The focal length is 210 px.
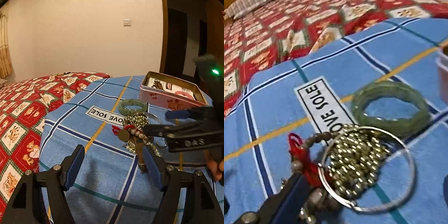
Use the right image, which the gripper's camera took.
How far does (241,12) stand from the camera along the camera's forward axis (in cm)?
142.5

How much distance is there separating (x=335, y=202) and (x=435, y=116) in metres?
0.103

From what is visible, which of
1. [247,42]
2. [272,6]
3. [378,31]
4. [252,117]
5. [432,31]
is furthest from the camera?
[272,6]

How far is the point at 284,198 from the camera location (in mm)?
88

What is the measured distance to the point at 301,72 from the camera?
241 mm

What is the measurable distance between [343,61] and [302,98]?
67mm

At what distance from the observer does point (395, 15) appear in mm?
359

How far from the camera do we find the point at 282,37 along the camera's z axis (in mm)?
408

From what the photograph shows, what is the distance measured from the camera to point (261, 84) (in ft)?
0.803

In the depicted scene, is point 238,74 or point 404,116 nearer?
point 404,116

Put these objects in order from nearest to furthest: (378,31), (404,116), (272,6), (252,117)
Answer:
1. (404,116)
2. (252,117)
3. (378,31)
4. (272,6)

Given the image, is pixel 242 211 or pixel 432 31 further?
pixel 432 31

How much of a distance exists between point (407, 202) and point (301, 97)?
0.150 meters

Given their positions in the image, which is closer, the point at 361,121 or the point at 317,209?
the point at 317,209

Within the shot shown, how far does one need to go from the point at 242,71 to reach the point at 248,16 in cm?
116.5

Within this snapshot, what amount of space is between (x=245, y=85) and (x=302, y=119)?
0.179 meters

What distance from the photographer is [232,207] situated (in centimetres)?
14.6

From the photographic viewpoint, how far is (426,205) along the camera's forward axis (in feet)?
0.353

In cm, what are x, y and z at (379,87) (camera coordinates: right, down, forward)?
(4.0, -2.3, 18.8)

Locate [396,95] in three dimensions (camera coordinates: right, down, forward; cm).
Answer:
(5.5, -1.6, 18.3)

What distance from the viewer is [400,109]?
0.172 m

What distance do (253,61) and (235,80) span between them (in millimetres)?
56

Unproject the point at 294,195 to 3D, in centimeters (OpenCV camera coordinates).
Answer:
(-2.2, 4.1, 9.5)
